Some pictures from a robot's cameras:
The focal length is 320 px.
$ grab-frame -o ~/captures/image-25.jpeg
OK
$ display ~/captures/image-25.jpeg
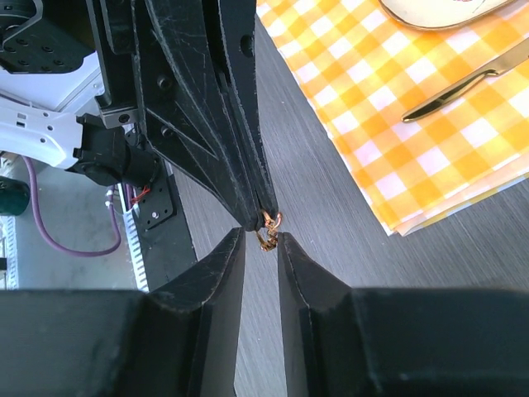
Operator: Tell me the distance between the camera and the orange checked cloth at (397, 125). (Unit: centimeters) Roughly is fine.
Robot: Roughly 38 cm
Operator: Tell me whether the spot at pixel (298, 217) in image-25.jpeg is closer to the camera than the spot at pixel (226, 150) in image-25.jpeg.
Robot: No
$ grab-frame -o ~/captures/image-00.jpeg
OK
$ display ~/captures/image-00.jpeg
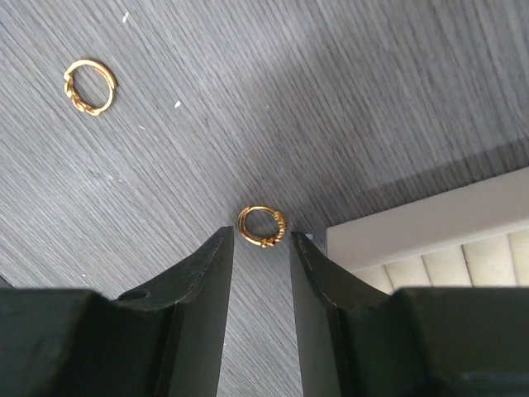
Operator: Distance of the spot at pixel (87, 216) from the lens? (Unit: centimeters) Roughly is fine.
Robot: Roughly 17 cm
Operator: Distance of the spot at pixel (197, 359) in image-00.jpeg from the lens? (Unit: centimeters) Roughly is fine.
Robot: Roughly 7 cm
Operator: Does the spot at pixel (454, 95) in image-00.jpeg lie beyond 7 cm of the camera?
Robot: Yes
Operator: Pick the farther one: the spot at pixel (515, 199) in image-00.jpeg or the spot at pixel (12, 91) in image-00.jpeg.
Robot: The spot at pixel (12, 91) in image-00.jpeg
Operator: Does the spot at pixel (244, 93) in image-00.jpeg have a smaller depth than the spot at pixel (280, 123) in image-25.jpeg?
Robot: Yes
